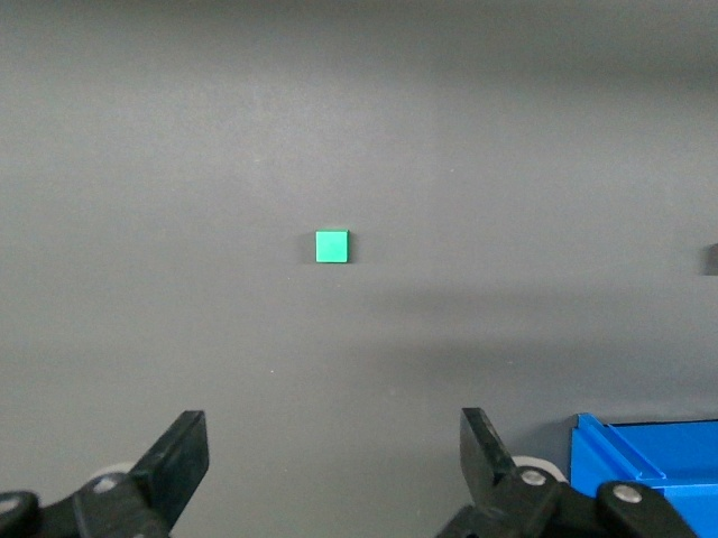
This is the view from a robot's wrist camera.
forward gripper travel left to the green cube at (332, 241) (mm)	353
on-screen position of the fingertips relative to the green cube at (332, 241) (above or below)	below
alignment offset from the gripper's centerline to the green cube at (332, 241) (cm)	left 2.5, then up 6.9
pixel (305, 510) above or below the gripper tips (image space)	below
